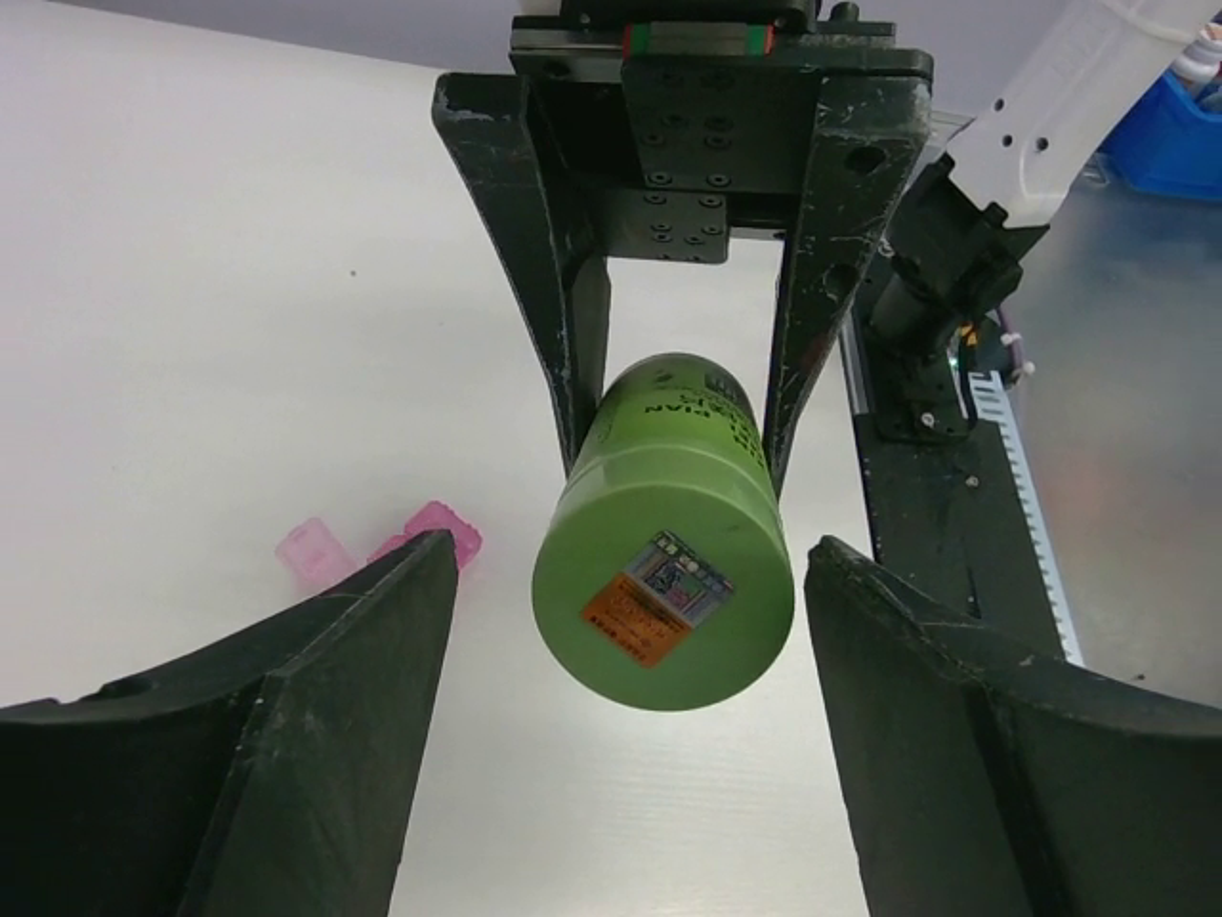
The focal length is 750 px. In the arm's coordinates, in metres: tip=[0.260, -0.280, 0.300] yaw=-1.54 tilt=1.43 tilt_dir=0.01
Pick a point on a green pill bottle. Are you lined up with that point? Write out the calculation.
Green pill bottle: pixel (663, 577)
Where the gripper would land, going straight down: (625, 555)
Error right in the picture: about 0.006 m
Error up in the picture: about -0.008 m
Picture right, in the arm's axes = (cos(yaw), sin(yaw)) = (cos(-1.54), sin(-1.54)) = (0.031, -1.000)
Picture up, in the arm's axes = (-sin(yaw), cos(yaw)) = (1.000, 0.031)
Move = error right * picture right + error up * picture up = 0.006 * (0.031, -1.000) + (-0.008) * (1.000, 0.031) = (-0.008, -0.006) m
Target = tip + move = (0.260, -0.280) + (-0.008, -0.006) = (0.252, -0.286) m
Length of the move = sqrt((-0.008)^2 + (-0.006)^2) = 0.010 m
Lined up (within 0.02 m)? 0.010 < 0.02, so yes
